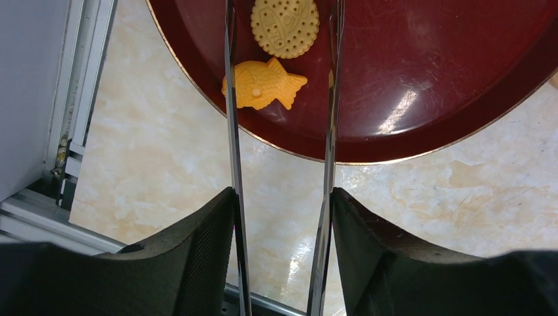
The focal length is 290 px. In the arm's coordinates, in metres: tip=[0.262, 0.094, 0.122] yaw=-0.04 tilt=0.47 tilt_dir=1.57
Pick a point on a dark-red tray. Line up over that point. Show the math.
Dark-red tray: pixel (428, 79)
Spot straight below the gripper: (285, 139)
Gap right in the image ≈ 0.112 m
Gap up in the image ≈ 0.047 m
Image right, in the arm's axes = (cos(yaw), sin(yaw)) = (cos(-0.04), sin(-0.04)) = (0.999, -0.040)
Image up, in the arm's axes = (-sin(yaw), cos(yaw)) = (0.040, 0.999)
Move = gap right × image right + gap up × image up = 0.112 × (0.999, -0.040) + 0.047 × (0.040, 0.999) = (0.114, 0.042) m
New position = tip + move = (0.262, 0.094) + (0.114, 0.042) = (0.376, 0.136) m
Length of the move = √(0.114² + 0.042²) = 0.121 m
Lined up to begin with (within 0.02 m)? 0.121 ≥ 0.02, so no
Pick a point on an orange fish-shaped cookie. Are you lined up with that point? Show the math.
Orange fish-shaped cookie: pixel (263, 85)
Spot straight below the gripper: (285, 139)
Gap right in the image ≈ -0.017 m
Gap up in the image ≈ 0.042 m
Image right, in the arm's axes = (cos(yaw), sin(yaw)) = (cos(-0.04), sin(-0.04)) = (0.999, -0.040)
Image up, in the arm's axes = (-sin(yaw), cos(yaw)) = (0.040, 0.999)
Move = gap right × image right + gap up × image up = -0.017 × (0.999, -0.040) + 0.042 × (0.040, 0.999) = (-0.015, 0.043) m
New position = tip + move = (0.262, 0.094) + (-0.015, 0.043) = (0.247, 0.137) m
Length of the move = √((-0.015)² + 0.043²) = 0.046 m
Lined up (within 0.02 m)? 0.046 ≥ 0.02, so no
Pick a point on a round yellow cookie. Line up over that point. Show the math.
Round yellow cookie: pixel (284, 27)
Spot straight below the gripper: (285, 139)
Gap right in the image ≈ -0.001 m
Gap up in the image ≈ 0.082 m
Image right, in the arm's axes = (cos(yaw), sin(yaw)) = (cos(-0.04), sin(-0.04)) = (0.999, -0.040)
Image up, in the arm's axes = (-sin(yaw), cos(yaw)) = (0.040, 0.999)
Move = gap right × image right + gap up × image up = -0.001 × (0.999, -0.040) + 0.082 × (0.040, 0.999) = (0.002, 0.082) m
New position = tip + move = (0.262, 0.094) + (0.002, 0.082) = (0.264, 0.176) m
Length of the move = √(0.002² + 0.082²) = 0.082 m
Lined up to begin with (within 0.02 m)? 0.082 ≥ 0.02, so no
